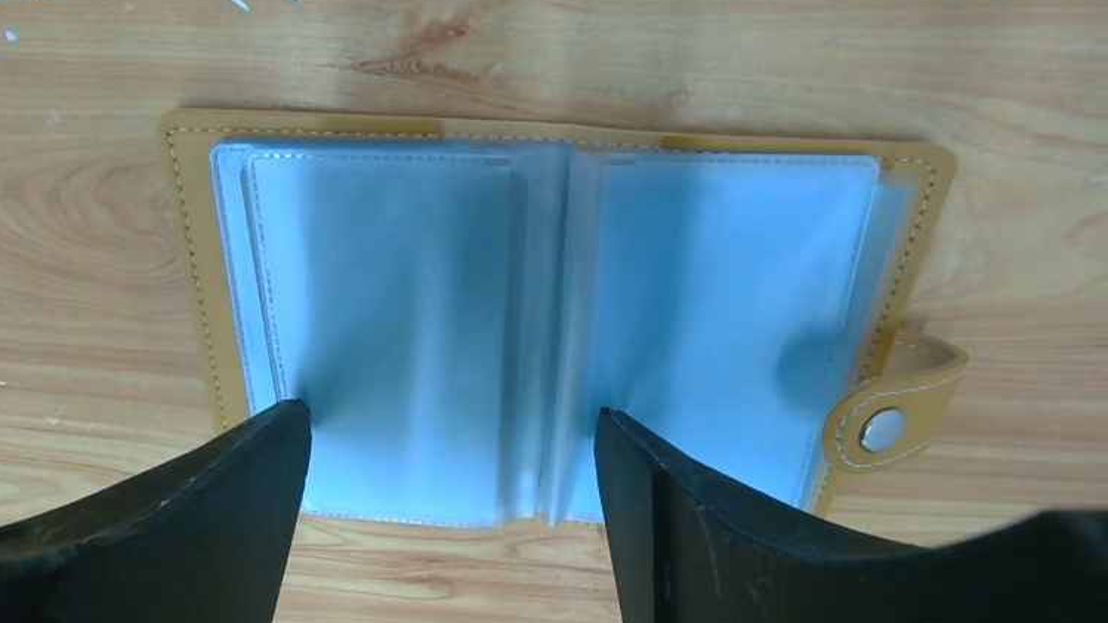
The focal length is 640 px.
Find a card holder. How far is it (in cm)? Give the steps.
Location: (478, 284)
Edges: (200, 312), (947, 345)
Size in the image = √((947 - 200)² + (345 - 312)²) = 748 px
Physical size ≈ 17.4 cm
Distance = focal length × physical size / size in the image = 640 × 17.4 / 748 = 14.9 cm
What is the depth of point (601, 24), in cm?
12.0
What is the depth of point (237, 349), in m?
0.154
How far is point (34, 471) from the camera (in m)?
0.180
